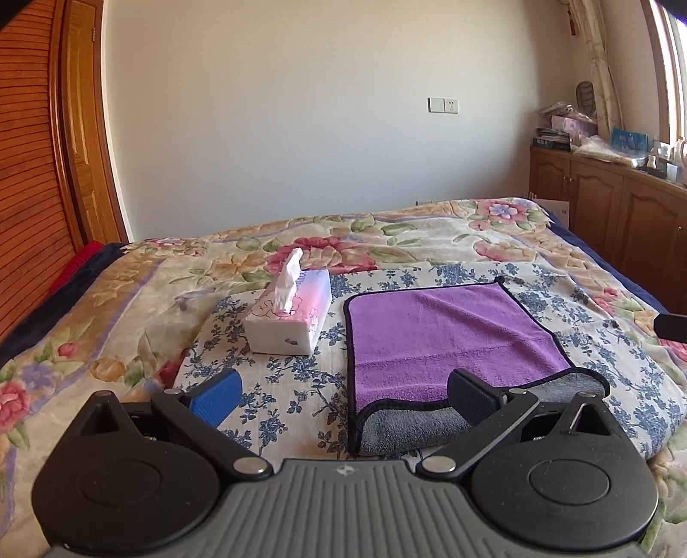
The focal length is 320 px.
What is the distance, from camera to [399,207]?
1.704m

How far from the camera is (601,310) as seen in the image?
16.33 inches

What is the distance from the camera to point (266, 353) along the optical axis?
410mm

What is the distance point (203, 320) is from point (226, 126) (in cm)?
132.9

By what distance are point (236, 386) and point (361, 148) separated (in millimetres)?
1629

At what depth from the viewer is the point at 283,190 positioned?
161.8 cm

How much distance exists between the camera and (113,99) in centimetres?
119.8

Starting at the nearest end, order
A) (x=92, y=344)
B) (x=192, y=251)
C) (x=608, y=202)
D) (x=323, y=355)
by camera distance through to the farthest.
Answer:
(x=323, y=355) → (x=92, y=344) → (x=192, y=251) → (x=608, y=202)

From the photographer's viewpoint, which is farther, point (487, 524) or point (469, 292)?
point (469, 292)

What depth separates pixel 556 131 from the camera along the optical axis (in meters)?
1.296

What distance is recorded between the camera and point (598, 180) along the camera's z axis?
1048 mm

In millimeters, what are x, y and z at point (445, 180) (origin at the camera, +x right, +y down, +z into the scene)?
(545, -651, 1640)

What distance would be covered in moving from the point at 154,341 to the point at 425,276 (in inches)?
19.84

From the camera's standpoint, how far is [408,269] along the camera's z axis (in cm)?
59.3

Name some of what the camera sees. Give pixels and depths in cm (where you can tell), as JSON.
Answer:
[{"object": "wooden wardrobe", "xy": [39, 172]}, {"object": "tissue box", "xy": [290, 316], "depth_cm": 39.0}, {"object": "cluttered wooden cabinet", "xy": [610, 202], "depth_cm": 100.6}, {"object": "floral blanket", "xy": [387, 241], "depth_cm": 82.9}, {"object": "purple towel", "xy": [442, 339], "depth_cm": 40.1}, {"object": "blue-flowered cloth", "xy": [301, 378], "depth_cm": 36.8}]

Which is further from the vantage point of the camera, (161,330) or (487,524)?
(161,330)

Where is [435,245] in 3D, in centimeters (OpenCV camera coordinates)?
(21.5, -12.8, 75.7)

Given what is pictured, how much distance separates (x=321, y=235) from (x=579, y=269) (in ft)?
2.194
